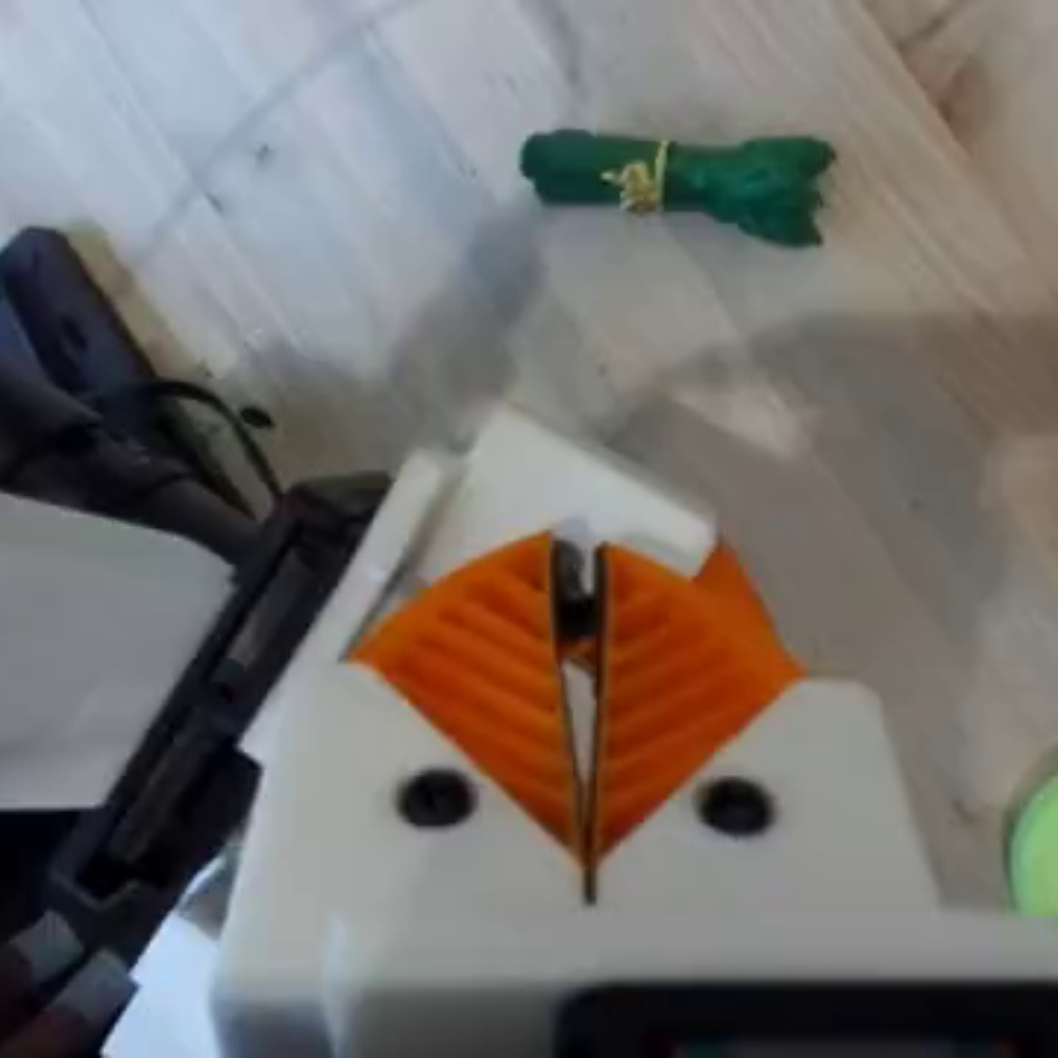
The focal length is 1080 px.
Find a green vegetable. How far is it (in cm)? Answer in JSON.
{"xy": [674, 177], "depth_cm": 35.6}
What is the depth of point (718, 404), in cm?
38.0
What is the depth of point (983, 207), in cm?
35.1
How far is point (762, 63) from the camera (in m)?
0.36
